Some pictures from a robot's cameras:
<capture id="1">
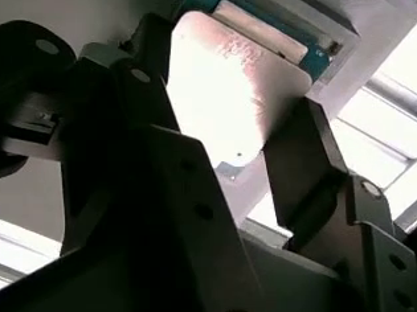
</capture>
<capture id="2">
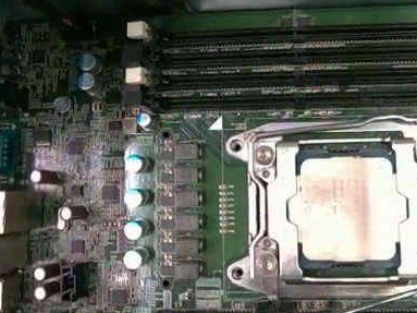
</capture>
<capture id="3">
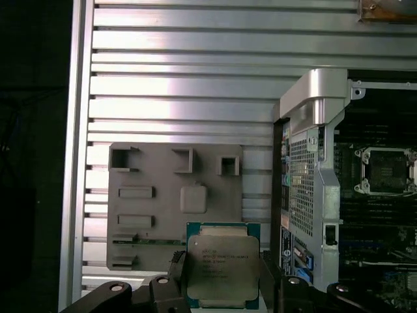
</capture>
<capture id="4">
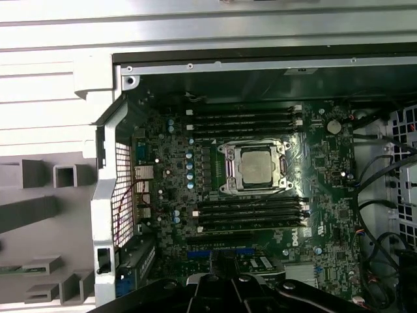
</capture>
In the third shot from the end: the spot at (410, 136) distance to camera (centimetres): 18
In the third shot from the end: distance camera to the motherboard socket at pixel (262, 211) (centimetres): 19
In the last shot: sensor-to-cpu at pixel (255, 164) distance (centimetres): 35
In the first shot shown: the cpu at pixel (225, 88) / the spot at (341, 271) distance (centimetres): 7
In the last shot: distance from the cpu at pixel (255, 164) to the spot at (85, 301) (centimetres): 29
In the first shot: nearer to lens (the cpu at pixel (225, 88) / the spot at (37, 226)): cpu at pixel (225, 88)
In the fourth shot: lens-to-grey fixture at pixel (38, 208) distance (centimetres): 34
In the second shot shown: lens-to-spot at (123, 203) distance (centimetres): 20
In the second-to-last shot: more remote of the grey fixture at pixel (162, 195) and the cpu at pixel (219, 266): grey fixture
